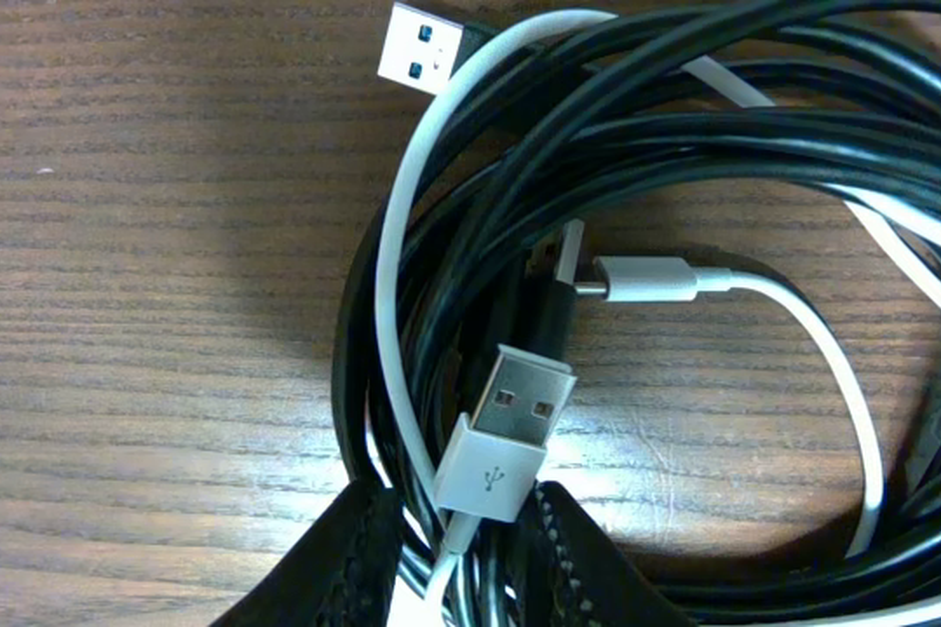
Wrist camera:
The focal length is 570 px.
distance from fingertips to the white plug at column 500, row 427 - 2.2 cm.
